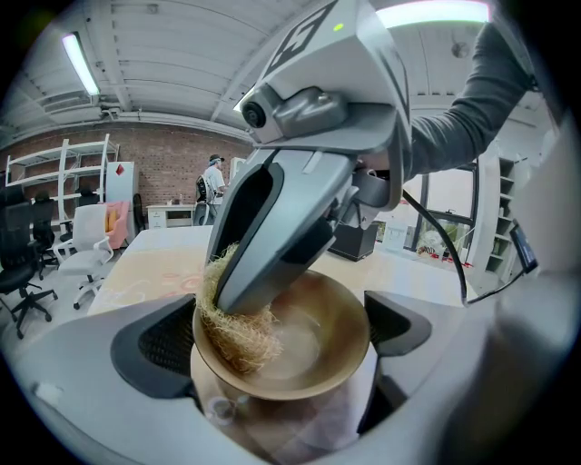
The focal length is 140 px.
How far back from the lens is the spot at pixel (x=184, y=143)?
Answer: ~2.34 m.
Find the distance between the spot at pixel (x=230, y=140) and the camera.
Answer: ~3.03 m.
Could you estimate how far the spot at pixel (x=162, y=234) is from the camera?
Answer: ~0.35 m.
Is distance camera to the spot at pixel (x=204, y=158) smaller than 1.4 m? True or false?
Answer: False.
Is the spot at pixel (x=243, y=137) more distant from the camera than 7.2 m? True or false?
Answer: False.
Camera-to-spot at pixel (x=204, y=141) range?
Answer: ~2.63 m.
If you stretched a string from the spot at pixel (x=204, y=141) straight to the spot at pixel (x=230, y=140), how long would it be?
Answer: ~0.66 m.
